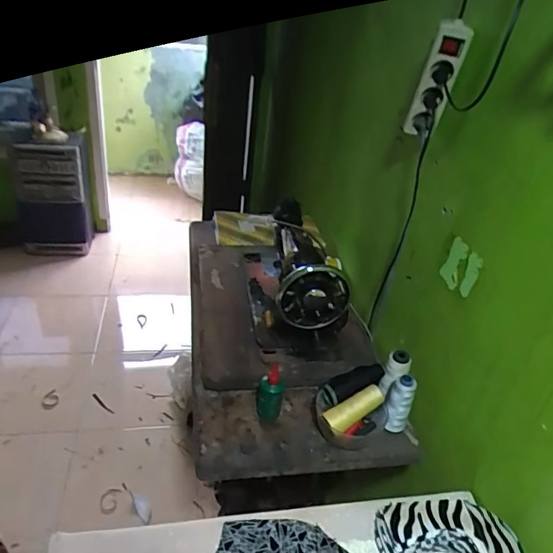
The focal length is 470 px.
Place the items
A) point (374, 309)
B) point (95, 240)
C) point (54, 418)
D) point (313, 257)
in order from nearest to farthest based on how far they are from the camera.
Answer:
point (313, 257) < point (374, 309) < point (54, 418) < point (95, 240)

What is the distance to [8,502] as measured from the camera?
137.0 centimetres

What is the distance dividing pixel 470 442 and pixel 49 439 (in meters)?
1.35

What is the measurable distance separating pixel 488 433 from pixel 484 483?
7.8 centimetres

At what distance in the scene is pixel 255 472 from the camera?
0.76 m

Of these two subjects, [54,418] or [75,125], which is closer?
[54,418]

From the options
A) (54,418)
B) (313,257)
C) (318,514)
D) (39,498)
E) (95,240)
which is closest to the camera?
(318,514)

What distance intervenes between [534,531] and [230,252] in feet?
2.86

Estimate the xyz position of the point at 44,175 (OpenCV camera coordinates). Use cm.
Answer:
(-103.1, -44.9, 209.5)

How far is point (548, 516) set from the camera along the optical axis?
1.953 feet

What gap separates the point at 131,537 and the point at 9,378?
1.39 m

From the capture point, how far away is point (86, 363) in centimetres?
189.0

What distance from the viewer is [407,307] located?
3.251ft

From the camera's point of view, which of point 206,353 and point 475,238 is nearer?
point 475,238

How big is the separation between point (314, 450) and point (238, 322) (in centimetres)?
33.7

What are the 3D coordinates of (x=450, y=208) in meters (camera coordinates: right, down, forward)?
(0.302, -0.118, 0.818)

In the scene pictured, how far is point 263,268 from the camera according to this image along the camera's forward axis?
1.19 meters

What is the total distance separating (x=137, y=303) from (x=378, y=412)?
1.69 metres

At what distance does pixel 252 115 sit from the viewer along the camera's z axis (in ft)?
5.62

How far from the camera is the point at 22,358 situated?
1.86m

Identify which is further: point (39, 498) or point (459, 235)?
point (39, 498)

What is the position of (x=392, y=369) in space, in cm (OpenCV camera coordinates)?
(20.8, 16.6, 84.3)

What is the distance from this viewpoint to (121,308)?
2.27 m
